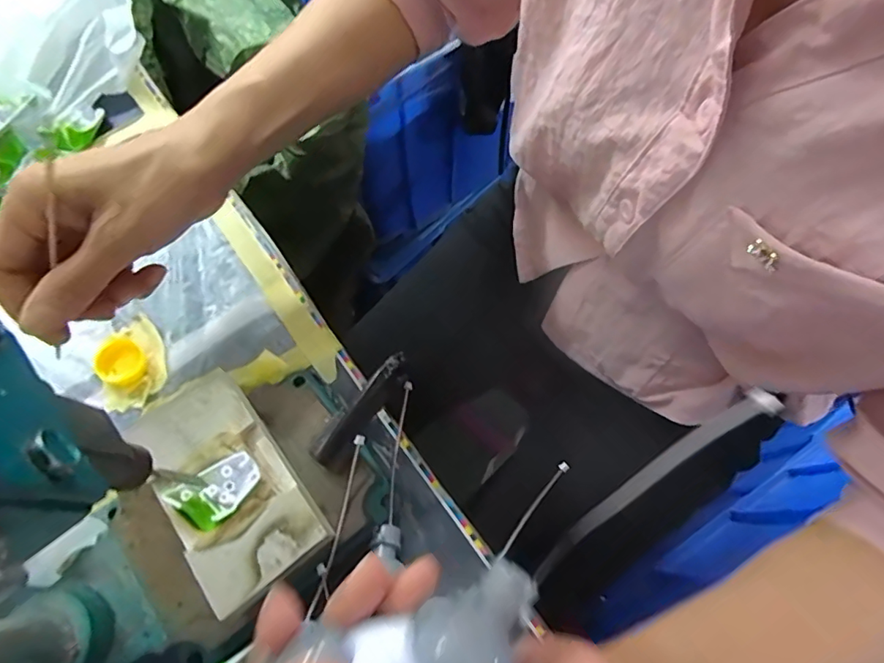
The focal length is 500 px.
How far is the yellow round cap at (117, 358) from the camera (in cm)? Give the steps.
Edges: (93, 362), (148, 362)
Physical size ~ 3.6 cm
Size in pixels = 148 - 93 = 55 px
Distance = focal length * physical size / size in pixels = 500 * 3.6 / 55 = 32.7 cm
